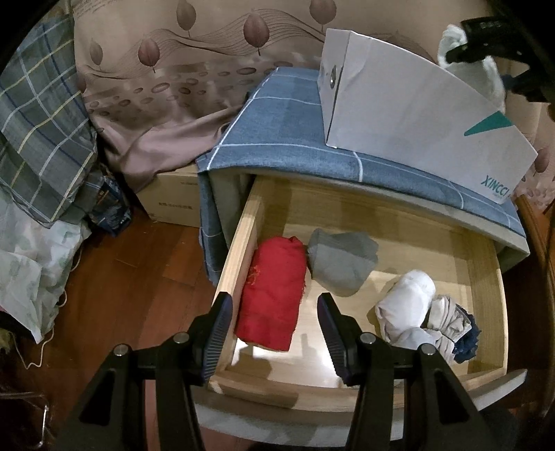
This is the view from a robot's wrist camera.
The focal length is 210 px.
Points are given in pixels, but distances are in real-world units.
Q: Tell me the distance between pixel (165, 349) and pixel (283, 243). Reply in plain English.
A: Approximately 177 millimetres.
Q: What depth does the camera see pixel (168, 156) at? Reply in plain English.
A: Depth: 470 millimetres.
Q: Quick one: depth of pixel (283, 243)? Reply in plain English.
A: Close to 231 millimetres.
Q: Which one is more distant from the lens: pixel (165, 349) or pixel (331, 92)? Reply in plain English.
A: Looks like pixel (331, 92).
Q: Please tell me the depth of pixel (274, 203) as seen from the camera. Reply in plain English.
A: 322 millimetres or so.
